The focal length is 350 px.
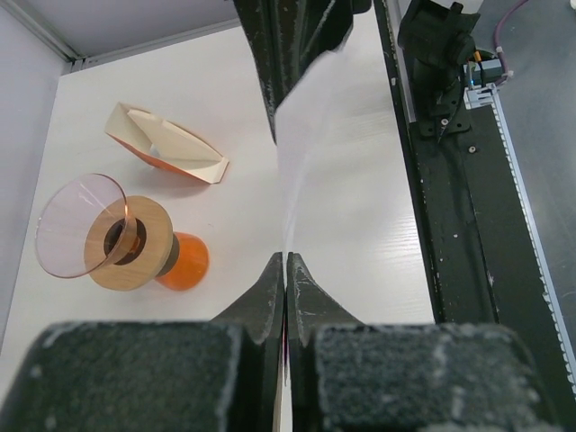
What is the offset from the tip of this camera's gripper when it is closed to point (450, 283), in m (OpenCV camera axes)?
(0.207, 0.065, 0.301)

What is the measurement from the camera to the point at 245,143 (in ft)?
1.976

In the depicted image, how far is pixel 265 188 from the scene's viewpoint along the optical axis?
22.22 inches

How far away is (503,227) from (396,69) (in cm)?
30.4

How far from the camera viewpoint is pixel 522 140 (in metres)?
0.485

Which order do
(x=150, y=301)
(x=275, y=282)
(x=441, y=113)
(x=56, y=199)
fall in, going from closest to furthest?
1. (x=275, y=282)
2. (x=56, y=199)
3. (x=441, y=113)
4. (x=150, y=301)

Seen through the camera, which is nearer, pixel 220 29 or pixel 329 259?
pixel 329 259

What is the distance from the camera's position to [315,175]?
0.549m

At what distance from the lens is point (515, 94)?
50.9 cm

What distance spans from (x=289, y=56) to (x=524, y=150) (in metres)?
0.468

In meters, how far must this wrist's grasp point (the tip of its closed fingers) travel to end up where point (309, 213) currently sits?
0.384

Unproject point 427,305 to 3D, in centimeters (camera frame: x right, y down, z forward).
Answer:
(17.6, 11.2, 45.1)

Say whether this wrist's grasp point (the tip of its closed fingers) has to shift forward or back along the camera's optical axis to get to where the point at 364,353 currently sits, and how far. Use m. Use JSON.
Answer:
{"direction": "back", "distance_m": 0.117}

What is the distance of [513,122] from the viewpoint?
496 mm

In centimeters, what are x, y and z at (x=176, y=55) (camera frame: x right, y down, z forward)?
(-23.5, -33.5, 71.7)

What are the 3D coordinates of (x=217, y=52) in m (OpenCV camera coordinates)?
(-0.146, -0.328, 0.690)

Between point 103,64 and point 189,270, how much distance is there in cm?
56.0

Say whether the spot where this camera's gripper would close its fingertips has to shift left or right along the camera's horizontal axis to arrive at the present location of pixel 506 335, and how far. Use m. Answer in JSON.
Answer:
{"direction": "right", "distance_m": 0.023}

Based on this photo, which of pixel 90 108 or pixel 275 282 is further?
pixel 90 108

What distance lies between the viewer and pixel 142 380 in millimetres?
31

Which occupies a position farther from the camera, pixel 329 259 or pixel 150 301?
pixel 150 301

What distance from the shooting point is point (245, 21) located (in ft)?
0.465

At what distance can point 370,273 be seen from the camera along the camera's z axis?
0.481m

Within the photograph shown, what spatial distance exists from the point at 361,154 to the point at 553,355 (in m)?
0.350

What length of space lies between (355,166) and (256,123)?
0.630ft

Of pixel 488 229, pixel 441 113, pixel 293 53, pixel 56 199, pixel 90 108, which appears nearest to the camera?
pixel 293 53

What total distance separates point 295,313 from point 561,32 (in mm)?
664
